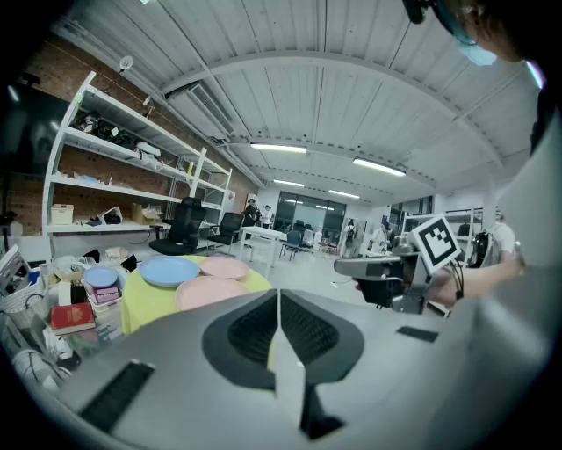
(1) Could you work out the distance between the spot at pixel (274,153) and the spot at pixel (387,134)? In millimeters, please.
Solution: 2767 millimeters
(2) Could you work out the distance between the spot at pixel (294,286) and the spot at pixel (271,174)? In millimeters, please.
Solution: 4069 millimeters
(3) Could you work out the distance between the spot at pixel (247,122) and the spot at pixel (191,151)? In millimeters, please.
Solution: 1365 millimeters
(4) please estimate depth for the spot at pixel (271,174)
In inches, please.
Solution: 190.2 inches
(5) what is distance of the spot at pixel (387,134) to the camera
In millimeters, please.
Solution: 1668 millimeters
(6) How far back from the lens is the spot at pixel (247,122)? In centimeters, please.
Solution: 234.7 centimeters
